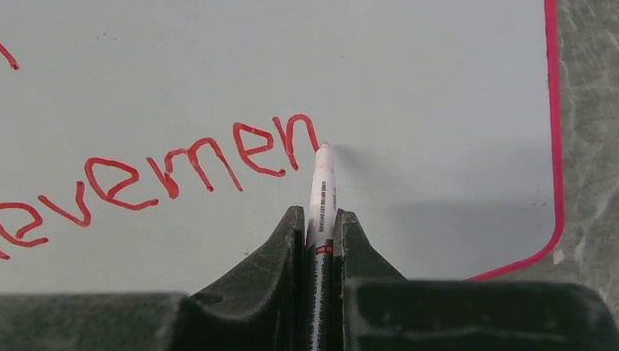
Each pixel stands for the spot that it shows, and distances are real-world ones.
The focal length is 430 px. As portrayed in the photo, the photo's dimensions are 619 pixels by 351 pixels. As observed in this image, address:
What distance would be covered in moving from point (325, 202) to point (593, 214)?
255 millimetres

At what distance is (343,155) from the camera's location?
0.219 m

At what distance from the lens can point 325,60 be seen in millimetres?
199

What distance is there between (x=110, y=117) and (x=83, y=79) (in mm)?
19

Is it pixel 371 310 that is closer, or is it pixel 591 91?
pixel 371 310

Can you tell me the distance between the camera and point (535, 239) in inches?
10.04

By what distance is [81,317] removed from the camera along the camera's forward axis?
0.035 metres

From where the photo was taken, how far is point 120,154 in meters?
0.208

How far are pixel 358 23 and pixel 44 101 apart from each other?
0.465 ft

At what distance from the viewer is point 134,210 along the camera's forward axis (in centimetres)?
22.0

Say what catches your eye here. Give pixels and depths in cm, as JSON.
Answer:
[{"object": "marker", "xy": [323, 175], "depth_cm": 17.9}]

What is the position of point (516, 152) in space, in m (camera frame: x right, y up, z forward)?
(0.114, 0.013, 0.228)

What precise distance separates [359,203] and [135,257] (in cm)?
11.9

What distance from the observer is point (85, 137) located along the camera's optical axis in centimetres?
20.3

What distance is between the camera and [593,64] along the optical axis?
14.25 inches

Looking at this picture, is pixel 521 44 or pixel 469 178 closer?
pixel 521 44

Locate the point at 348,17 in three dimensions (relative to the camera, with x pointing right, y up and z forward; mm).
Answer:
(18, 71, 191)

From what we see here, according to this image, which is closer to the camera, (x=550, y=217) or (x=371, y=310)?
(x=371, y=310)
